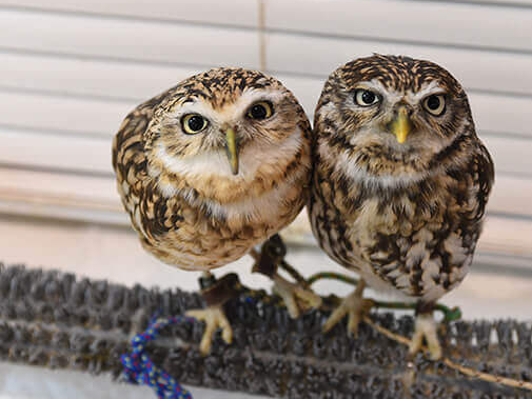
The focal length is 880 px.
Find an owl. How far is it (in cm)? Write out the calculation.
Location: (398, 183)
Opposite edges: (388, 57), (411, 352)
Size in the image = √((411 - 388)² + (352 - 57)²) = 296 px
Physical size ≈ 18.5 cm
Distance from the camera = focal length × physical size / size in the image = 880 × 18.5 / 296 = 55.0 cm
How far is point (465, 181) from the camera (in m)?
0.553
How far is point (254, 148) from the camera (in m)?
0.521
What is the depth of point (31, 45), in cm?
80.8
